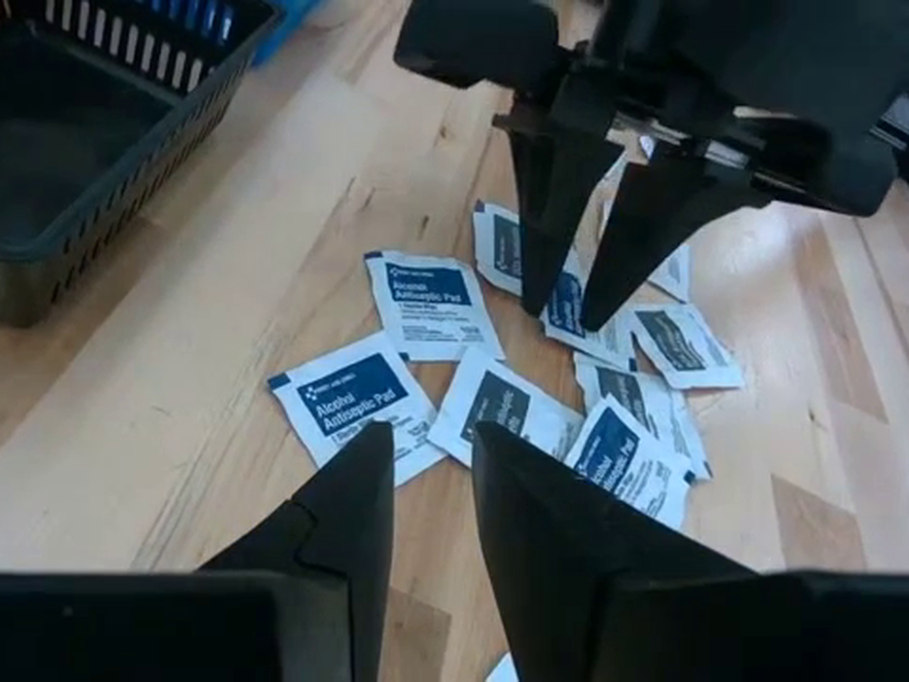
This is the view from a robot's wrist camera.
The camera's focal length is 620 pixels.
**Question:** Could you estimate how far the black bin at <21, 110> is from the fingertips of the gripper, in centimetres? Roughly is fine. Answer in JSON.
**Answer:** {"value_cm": 21}

